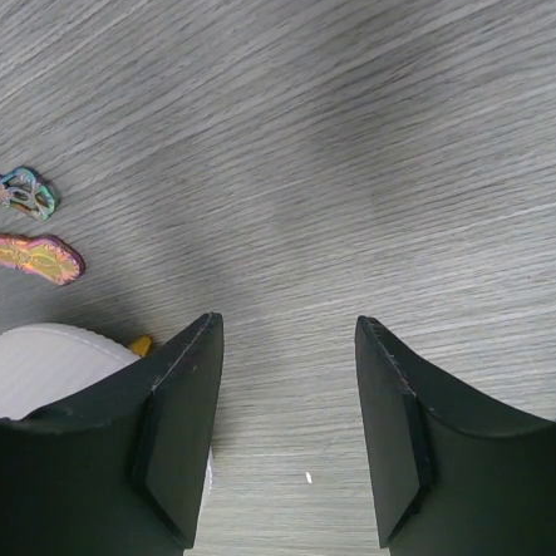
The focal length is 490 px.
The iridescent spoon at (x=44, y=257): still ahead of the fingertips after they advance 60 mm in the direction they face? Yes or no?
Yes.
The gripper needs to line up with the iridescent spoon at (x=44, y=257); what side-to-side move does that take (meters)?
0.121 m to the left to line up with the iridescent spoon at (x=44, y=257).
